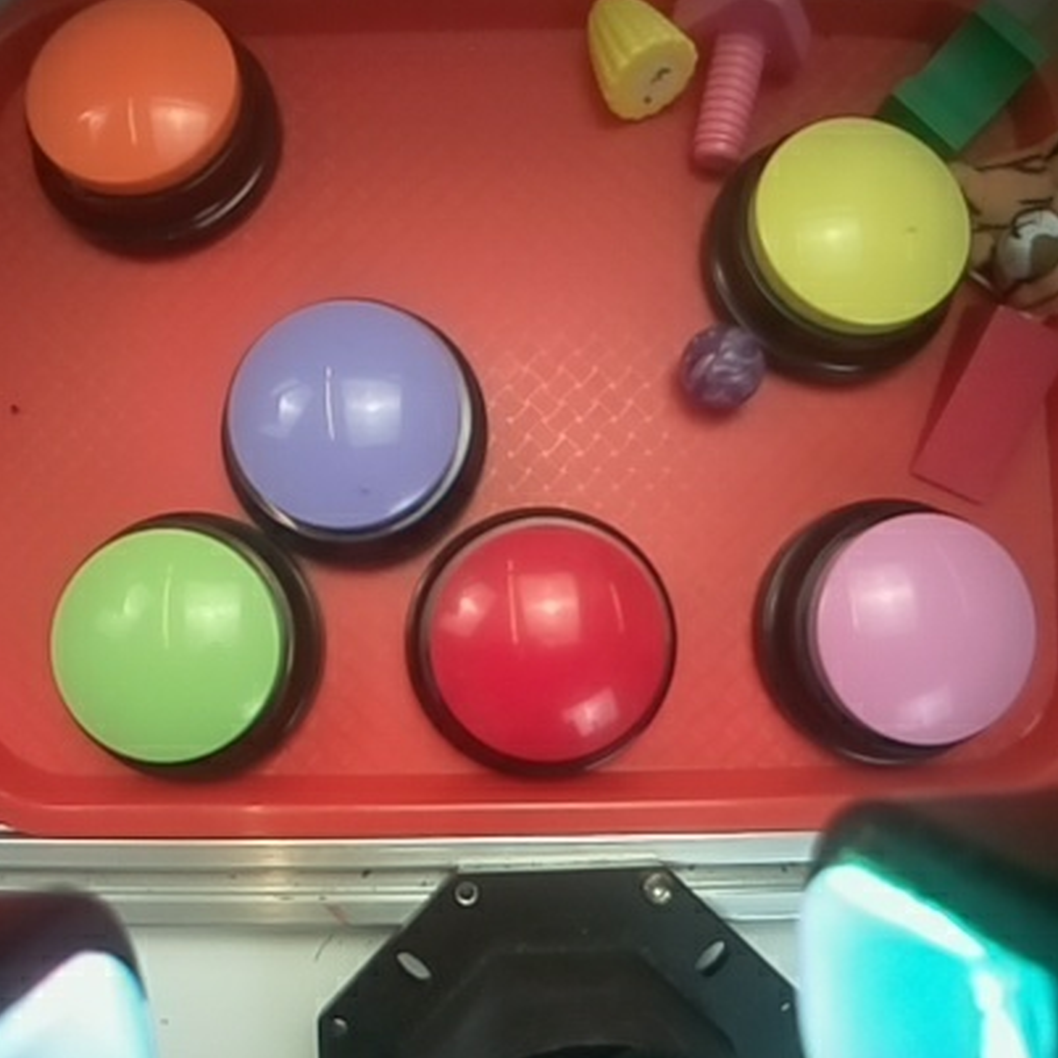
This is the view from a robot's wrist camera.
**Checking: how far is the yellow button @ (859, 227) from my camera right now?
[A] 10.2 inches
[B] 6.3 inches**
A

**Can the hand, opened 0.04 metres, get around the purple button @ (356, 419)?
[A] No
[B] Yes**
A

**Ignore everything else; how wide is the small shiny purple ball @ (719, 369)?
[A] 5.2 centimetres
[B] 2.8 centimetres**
B

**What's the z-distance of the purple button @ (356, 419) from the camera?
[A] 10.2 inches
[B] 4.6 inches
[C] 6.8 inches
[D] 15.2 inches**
A

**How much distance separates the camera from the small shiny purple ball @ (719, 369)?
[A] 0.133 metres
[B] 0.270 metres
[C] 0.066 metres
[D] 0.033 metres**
B

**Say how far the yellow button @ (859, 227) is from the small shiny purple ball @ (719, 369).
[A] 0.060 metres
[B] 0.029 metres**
A

